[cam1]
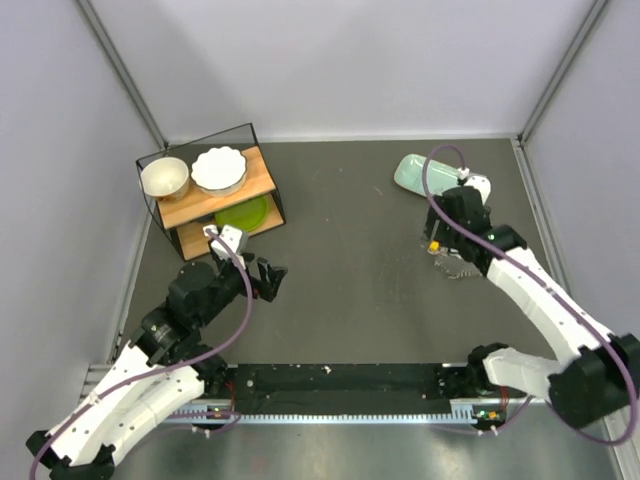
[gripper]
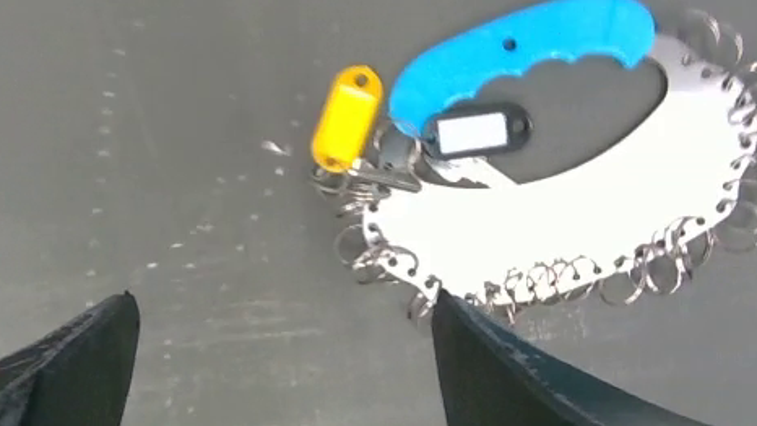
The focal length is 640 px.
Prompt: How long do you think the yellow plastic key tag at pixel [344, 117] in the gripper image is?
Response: 5.1 cm

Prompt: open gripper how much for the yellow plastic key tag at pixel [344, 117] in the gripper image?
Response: 2.5 cm

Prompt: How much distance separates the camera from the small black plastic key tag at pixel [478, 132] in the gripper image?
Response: 28.1 cm

